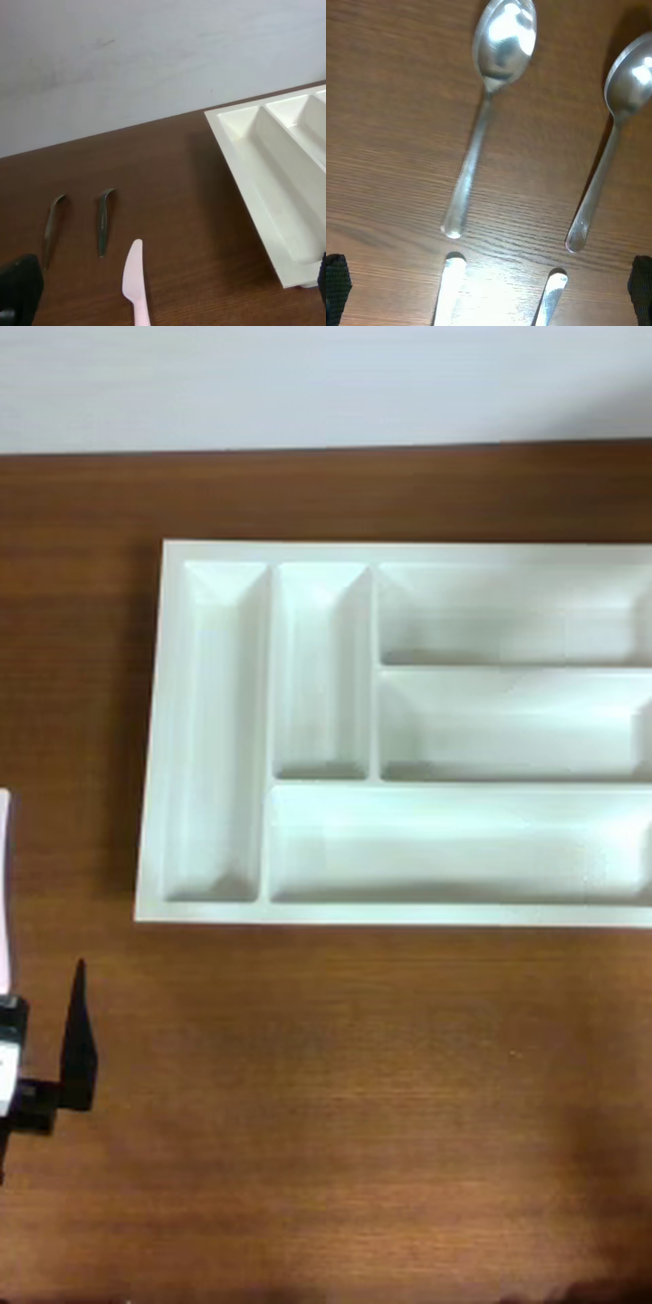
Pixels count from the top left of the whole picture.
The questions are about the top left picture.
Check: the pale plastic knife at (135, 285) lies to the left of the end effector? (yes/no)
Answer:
Yes
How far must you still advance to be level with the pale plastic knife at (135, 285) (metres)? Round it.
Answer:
The along-axis distance from the fingertips to the pale plastic knife at (135, 285) works out to 0.13 metres.
